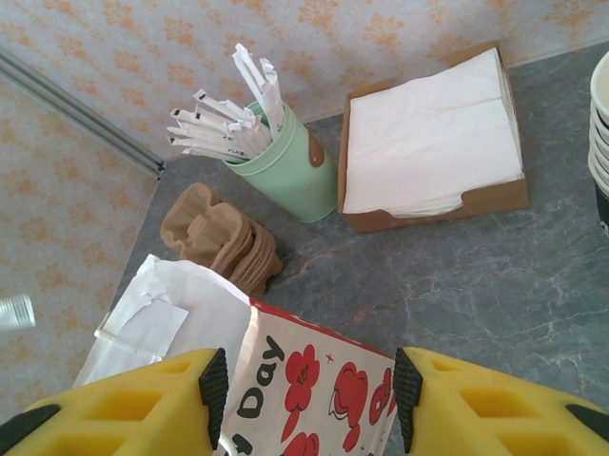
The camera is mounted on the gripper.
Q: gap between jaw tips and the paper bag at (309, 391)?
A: It measures 15.8 cm.
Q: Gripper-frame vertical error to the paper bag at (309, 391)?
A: It's 12.5 cm down.
